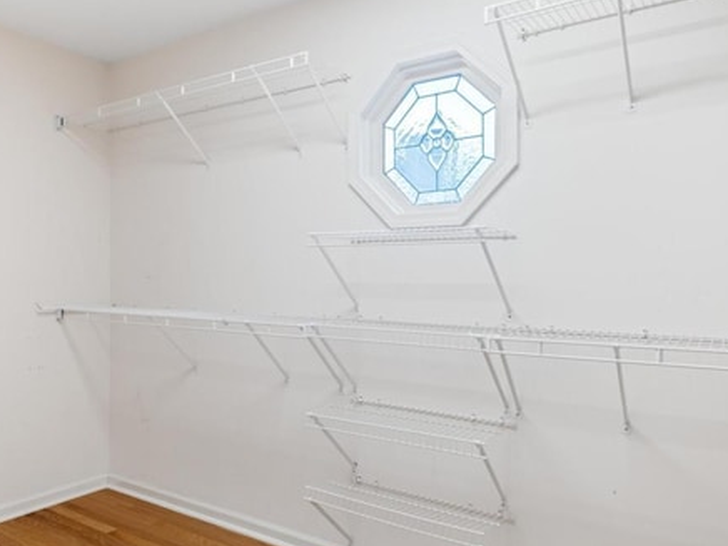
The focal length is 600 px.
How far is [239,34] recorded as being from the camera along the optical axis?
2.71 meters

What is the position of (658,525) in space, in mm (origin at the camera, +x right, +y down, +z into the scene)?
(863, 740, 1759)

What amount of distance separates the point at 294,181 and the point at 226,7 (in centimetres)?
82

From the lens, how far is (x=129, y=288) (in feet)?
10.2

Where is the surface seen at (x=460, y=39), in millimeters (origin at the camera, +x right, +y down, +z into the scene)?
(332, -812, 2092)

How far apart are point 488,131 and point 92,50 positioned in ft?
7.05

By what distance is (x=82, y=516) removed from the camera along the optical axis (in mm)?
2751

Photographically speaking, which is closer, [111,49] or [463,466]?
[463,466]

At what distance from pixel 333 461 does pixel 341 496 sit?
14 cm

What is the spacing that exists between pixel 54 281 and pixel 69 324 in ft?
0.77

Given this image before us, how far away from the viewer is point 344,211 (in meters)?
2.36

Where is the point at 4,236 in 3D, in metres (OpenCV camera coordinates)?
(-1.68, -0.17, 2.74)

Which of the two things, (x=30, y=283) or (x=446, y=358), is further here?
(x=30, y=283)

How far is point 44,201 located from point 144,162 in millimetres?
514

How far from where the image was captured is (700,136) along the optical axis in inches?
67.6

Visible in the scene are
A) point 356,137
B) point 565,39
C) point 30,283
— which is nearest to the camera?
point 565,39

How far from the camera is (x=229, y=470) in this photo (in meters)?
2.70

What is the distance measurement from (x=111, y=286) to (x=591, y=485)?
2.54 meters

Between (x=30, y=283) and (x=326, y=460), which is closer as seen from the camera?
(x=326, y=460)

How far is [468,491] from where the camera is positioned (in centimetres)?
207

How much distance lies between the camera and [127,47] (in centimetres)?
300

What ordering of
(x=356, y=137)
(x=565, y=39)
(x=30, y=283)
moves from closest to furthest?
(x=565, y=39), (x=356, y=137), (x=30, y=283)

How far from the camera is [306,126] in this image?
2467 millimetres
